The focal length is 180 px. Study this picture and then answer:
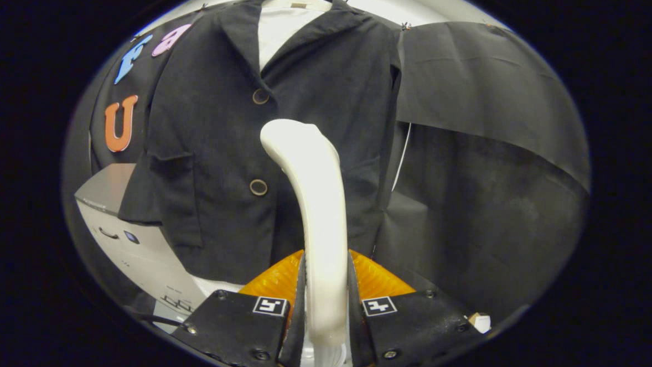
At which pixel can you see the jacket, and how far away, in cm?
(228,138), 18.3 cm

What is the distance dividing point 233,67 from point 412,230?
3.101 feet

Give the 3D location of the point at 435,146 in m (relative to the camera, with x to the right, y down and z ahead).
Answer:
(0.481, -0.185, 0.659)

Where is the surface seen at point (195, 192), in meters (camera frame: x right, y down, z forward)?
(-0.165, 0.014, 0.181)

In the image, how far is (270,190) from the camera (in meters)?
0.22

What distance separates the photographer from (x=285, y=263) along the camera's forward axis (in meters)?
0.12

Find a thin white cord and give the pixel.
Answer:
(401, 159)

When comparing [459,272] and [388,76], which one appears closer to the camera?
[388,76]

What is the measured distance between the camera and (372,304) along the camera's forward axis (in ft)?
0.20

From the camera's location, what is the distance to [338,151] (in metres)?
0.24

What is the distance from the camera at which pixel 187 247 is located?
7.53 inches

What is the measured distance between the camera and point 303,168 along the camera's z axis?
131 millimetres

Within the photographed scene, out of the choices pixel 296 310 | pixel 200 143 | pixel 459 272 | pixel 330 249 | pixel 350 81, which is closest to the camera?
pixel 296 310

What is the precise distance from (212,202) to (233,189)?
1.45 inches

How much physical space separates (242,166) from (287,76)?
0.475ft

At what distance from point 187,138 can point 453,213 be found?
84.3 cm

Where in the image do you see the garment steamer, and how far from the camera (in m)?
(318, 201), 0.125 m

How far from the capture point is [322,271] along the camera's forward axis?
106 millimetres

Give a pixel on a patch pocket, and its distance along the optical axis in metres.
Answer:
(177, 195), 0.170 metres

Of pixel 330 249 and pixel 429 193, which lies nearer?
pixel 330 249

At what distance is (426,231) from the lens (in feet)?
2.38

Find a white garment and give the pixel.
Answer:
(277, 31)

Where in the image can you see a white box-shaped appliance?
(130,239)
